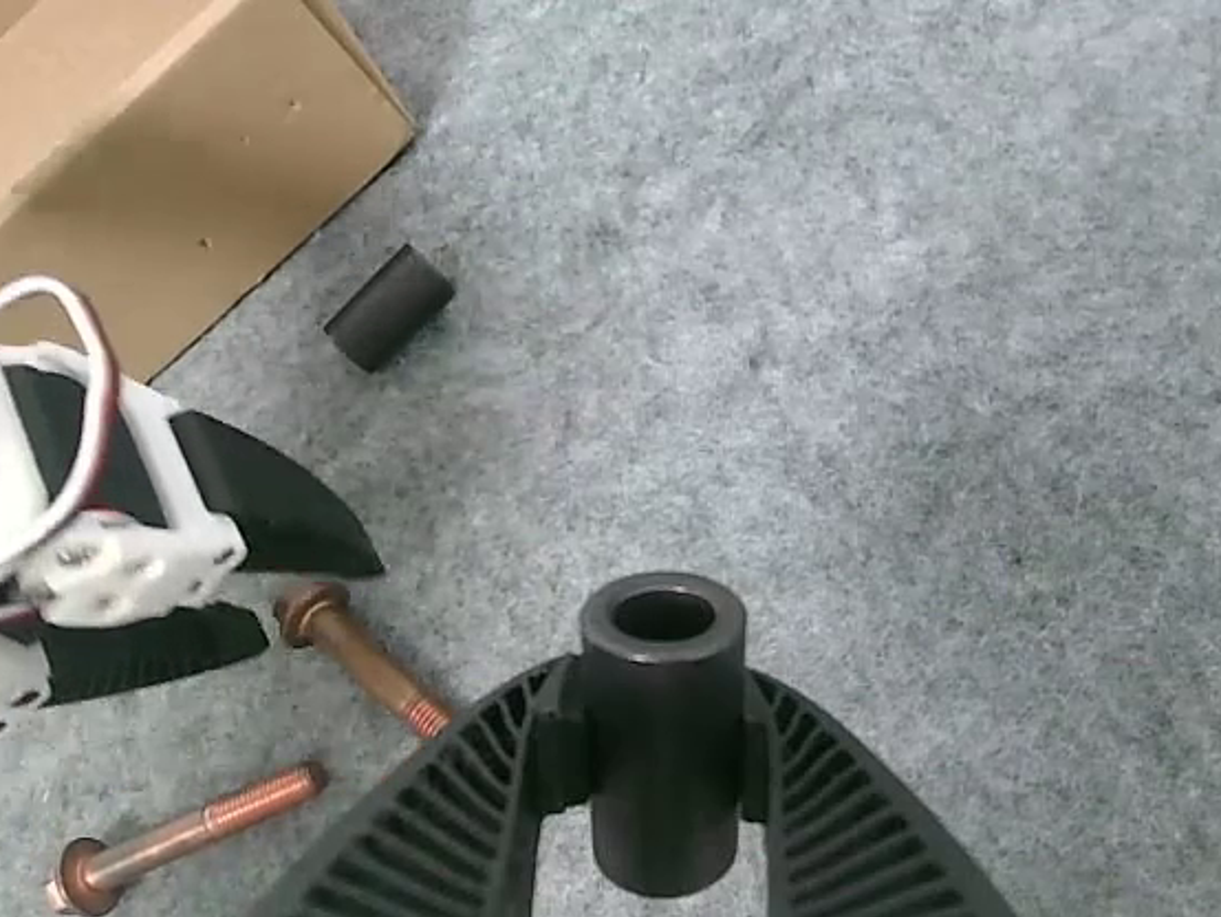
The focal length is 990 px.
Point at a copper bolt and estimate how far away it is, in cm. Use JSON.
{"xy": [89, 882], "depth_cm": 25.1}
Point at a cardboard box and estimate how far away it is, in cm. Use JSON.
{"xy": [181, 137], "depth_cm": 26.0}
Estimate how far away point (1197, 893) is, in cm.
20.0
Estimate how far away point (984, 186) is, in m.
0.254
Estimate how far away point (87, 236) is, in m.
0.263
